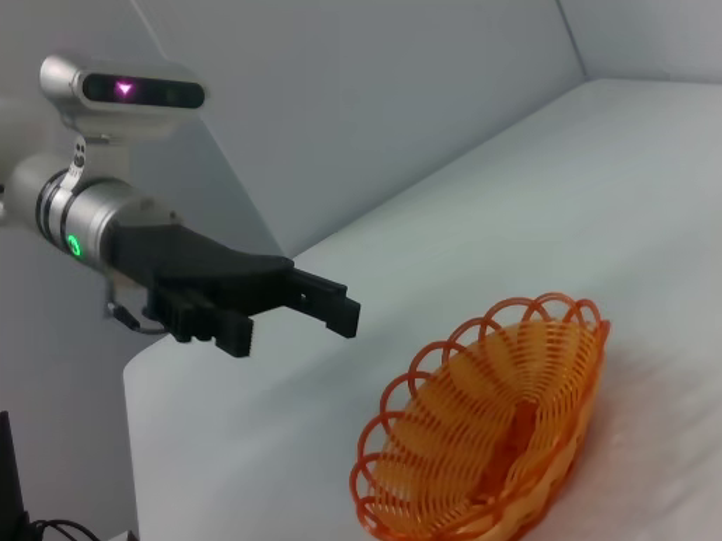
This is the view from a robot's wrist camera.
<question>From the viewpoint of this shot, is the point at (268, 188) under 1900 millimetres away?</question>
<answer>Yes.</answer>
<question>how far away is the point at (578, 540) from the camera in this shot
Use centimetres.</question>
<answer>39.2 centimetres.</answer>
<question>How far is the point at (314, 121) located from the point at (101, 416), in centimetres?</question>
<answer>76.8 centimetres.</answer>
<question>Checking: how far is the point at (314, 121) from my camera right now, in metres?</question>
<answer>0.891 metres.</answer>
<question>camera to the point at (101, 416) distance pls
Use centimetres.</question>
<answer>142.6 centimetres.</answer>
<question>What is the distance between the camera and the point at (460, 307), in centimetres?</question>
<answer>63.8 centimetres.</answer>
